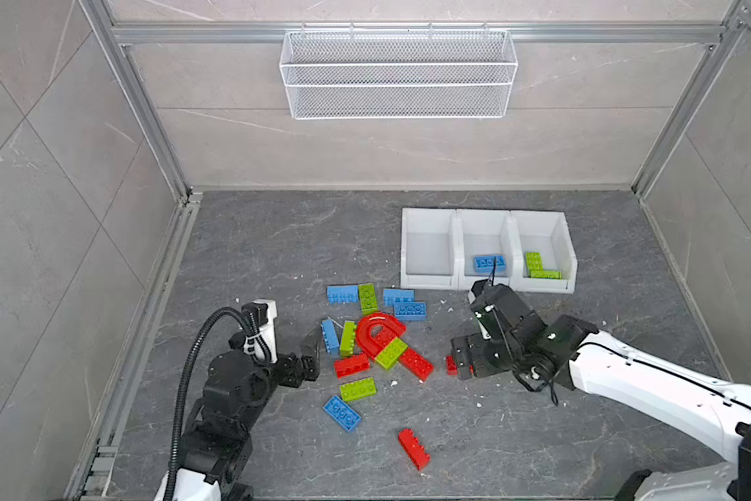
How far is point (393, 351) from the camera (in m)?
0.932
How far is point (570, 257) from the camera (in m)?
1.013
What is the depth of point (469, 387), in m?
0.903
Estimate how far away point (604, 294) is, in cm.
103.9
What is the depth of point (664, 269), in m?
1.092
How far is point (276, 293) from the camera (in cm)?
104.0
